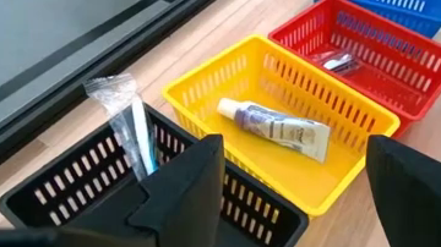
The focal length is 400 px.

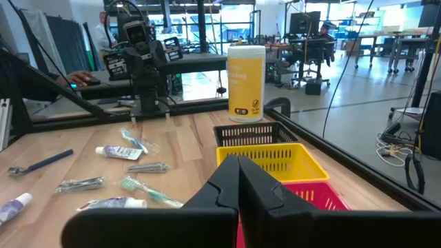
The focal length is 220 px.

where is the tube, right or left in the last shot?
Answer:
left
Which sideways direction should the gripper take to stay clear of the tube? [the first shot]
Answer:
left
